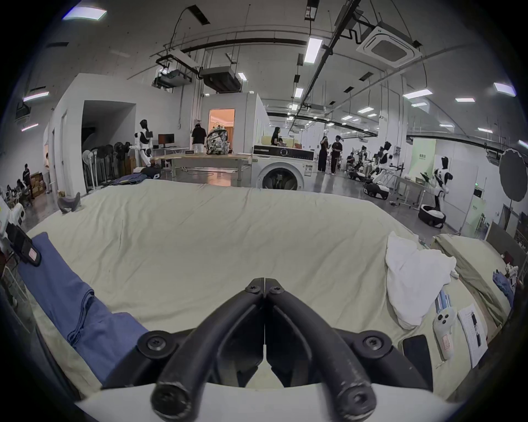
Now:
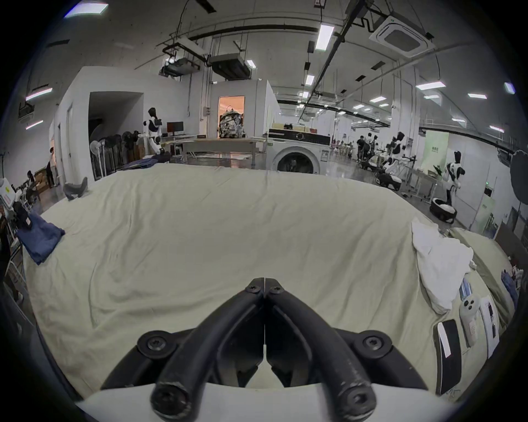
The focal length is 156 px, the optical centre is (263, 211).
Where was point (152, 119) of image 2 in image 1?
[143, 131]
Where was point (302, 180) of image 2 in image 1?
[281, 197]
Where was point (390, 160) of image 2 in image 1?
[378, 170]
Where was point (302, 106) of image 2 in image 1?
[291, 118]
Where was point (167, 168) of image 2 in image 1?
[154, 185]
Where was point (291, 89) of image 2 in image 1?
[281, 102]
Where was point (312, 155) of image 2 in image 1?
[296, 170]
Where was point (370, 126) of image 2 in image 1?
[359, 136]
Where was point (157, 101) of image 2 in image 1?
[149, 112]
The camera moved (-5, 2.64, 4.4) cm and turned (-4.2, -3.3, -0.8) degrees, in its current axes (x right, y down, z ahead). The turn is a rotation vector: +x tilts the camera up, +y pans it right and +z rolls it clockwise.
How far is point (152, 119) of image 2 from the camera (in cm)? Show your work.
Same point in image 1: (143, 131)
Lens distortion: too large to triangulate
Estimated depth ≈ 267.0 cm
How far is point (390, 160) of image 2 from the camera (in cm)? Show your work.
Same point in image 1: (378, 170)
Lens distortion: too large to triangulate
Estimated depth ≈ 316.5 cm
